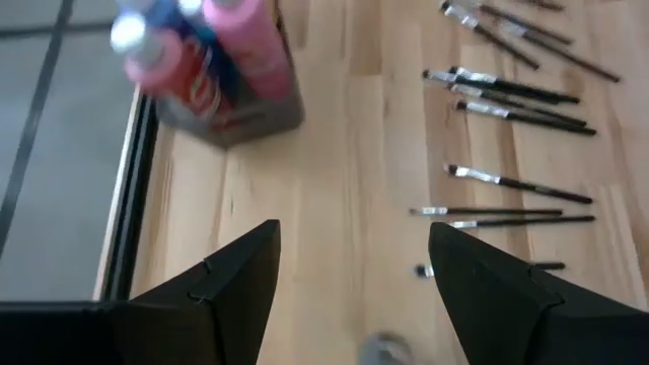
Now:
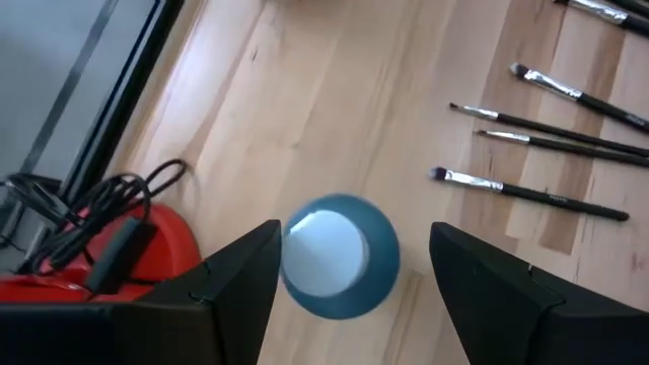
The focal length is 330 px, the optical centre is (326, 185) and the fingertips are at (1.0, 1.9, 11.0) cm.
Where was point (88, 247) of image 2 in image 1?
out of view
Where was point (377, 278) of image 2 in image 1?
out of view
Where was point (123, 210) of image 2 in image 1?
out of view
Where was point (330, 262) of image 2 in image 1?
out of view
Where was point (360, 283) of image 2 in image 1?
out of view
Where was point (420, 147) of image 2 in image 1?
[398, 251]
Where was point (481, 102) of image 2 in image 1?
[431, 201]
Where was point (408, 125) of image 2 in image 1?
[382, 234]
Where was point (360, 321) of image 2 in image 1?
out of view
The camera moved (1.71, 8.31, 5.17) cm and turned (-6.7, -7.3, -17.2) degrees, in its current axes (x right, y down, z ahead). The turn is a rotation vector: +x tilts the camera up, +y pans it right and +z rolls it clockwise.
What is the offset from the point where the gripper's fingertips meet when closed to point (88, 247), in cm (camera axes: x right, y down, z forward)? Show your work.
Match in image 1: out of view, so can't triangulate
Estimated depth ~ 25.7 cm
Right of the camera ~ -18.8 cm
Down from the camera ~ 4.9 cm
Offset = (right, down, depth) - fingertips = (-18.8, 4.9, 25.7) - (1.0, 1.9, 11.0) = (-19.8, 3.0, 14.7) cm
If I closed now, would that point be between the fingertips? no
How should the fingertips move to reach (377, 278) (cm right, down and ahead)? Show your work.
Match in image 1: out of view, so can't triangulate
Estimated depth ~ 12.1 cm
Right of the camera = (x - centre x) * depth / focal length = (377 - 326) * 12.1 / 330 = 1.9 cm
Down from the camera = (y - centre y) * depth / focal length = (278 - 185) * 12.1 / 330 = 3.4 cm
Offset = (right, down, depth) - fingertips = (1.9, 3.4, 12.1) - (1.0, 1.9, 11.0) = (0.9, 1.5, 1.1) cm
If I closed now, would that point be between the fingertips? no
